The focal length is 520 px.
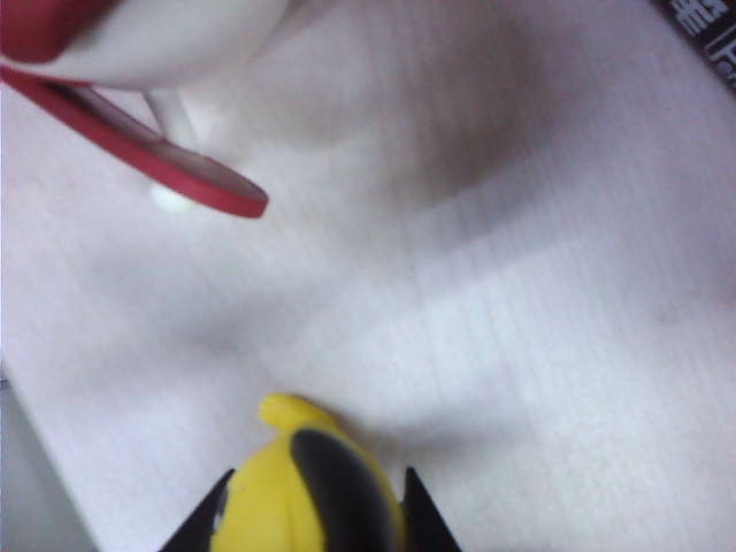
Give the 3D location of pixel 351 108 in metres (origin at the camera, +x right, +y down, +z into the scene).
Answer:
(-0.005, -0.037, 0.116)

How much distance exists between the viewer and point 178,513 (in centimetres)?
11.6

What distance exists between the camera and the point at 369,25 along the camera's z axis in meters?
0.12

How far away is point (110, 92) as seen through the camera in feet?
0.37

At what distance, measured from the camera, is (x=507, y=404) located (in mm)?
118

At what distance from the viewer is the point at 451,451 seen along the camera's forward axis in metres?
0.12

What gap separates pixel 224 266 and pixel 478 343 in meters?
0.06

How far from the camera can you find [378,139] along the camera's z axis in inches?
4.59

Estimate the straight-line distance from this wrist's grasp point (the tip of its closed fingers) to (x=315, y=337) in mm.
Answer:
31

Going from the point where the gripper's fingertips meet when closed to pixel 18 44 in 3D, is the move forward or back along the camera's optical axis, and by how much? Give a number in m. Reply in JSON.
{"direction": "back", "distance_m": 0.038}

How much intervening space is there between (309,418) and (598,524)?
0.07 metres

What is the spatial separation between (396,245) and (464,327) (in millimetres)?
24

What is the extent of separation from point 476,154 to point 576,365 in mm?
52

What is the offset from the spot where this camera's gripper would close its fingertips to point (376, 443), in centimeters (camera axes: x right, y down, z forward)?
(0.9, 0.1, 2.2)

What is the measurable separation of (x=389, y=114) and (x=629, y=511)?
10.5 cm

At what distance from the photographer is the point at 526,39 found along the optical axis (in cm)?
11.7

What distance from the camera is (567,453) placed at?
4.67 inches

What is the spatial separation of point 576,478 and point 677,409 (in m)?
0.03

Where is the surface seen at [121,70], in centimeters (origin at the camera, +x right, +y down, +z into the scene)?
(-3.3, -2.7, 6.8)

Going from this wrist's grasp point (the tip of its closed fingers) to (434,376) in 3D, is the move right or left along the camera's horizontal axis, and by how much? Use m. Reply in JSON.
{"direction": "right", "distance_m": 0.022}

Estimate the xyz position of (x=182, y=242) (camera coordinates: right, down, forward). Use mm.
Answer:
(-42, -7, 116)

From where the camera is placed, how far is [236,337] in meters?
0.12
